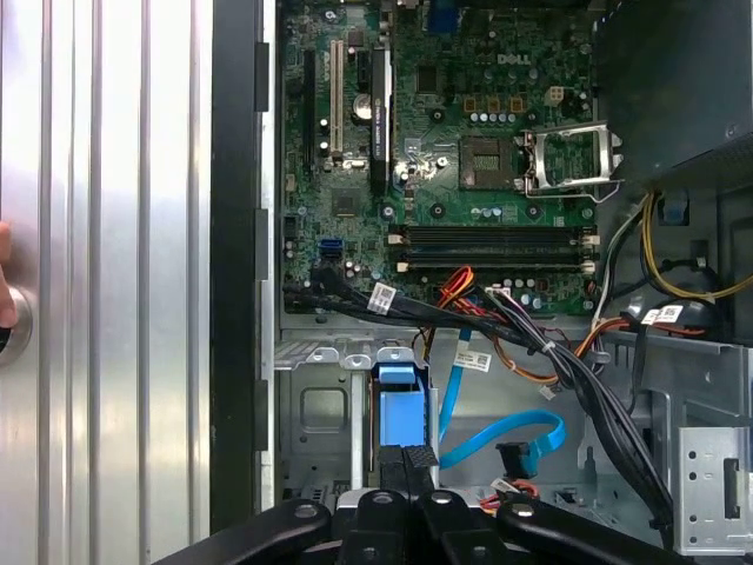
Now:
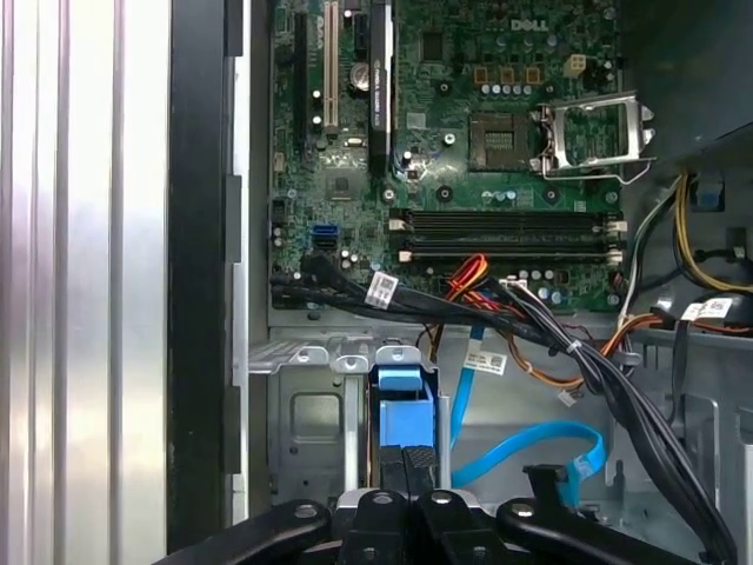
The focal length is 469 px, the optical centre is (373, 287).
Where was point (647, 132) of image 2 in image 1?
[616, 157]
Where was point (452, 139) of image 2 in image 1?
[444, 162]
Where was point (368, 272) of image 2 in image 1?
[370, 280]
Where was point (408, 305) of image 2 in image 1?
[405, 311]
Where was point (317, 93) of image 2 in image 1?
[324, 121]
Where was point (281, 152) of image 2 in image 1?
[292, 173]
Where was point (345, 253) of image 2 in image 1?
[349, 264]
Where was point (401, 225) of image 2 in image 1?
[399, 239]
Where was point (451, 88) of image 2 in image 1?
[443, 116]
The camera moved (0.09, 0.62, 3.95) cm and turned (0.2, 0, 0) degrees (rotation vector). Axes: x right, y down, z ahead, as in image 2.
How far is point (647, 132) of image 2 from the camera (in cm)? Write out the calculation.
Match in image 1: (616, 157)
Lens distortion: small
Without the rotation = (616, 157) rotated by (-0.2, 0, 0) degrees = (616, 159)
Parallax in x = 616 - 647 = -31 px
Pixels from centre = 616 - 373 = 243 px
Depth = (focal length × move right - pixels from centre × move ahead) / parallax = (469 × 0.09 - 243 × 3.95) / (-31) = (42.21 - 959.85) / (-31) = -917.64 / (-31) = 29.6 cm
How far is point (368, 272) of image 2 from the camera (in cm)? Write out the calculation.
Match in image 1: (370, 280)
Lens distortion: small
Without the rotation = (370, 280) rotated by (-0.2, 0, 0) degrees = (370, 282)
Parallax in y = 282 - 272 = 10 px
Pixels from centre = 282 - 287 = -5 px
Depth = (focal length × move down - pixels from centre × move ahead) / parallax = (469 × 0.62 - (-5) × 3.95) / 10 = (290.78 - (-19.75)) / 10 = 310.53 / 10 = 31.1 cm
